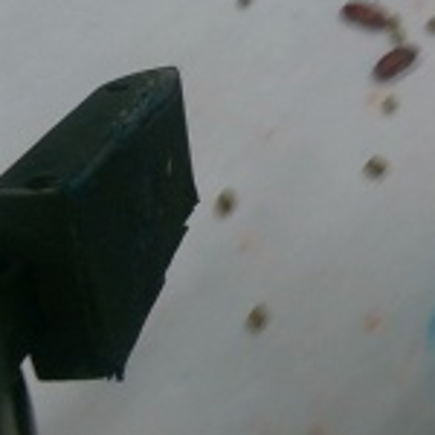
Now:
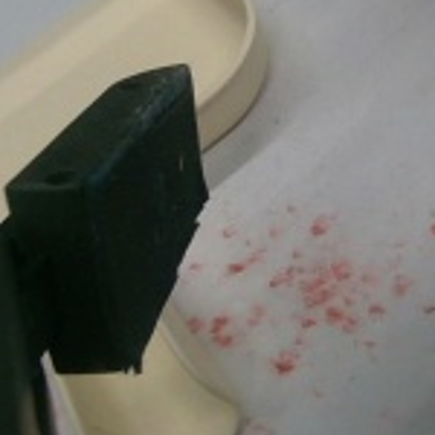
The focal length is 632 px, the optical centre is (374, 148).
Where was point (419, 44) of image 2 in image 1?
hidden
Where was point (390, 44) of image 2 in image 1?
hidden
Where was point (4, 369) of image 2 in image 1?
on the gripper
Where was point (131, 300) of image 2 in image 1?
on the gripper
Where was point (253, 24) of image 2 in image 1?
out of view
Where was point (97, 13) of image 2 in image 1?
out of view
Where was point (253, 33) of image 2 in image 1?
out of view
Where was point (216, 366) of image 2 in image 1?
out of view
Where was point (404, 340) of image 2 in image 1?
out of view
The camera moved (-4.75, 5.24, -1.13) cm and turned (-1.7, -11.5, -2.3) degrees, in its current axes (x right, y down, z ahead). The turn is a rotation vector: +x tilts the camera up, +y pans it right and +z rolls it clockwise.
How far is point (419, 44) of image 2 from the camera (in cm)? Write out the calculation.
Match in image 1: hidden, so can't triangulate
Depth by eye ≈ 19.8 cm
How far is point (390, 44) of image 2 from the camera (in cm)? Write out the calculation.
Match in image 1: hidden, so can't triangulate
Depth by eye ≈ 20.1 cm
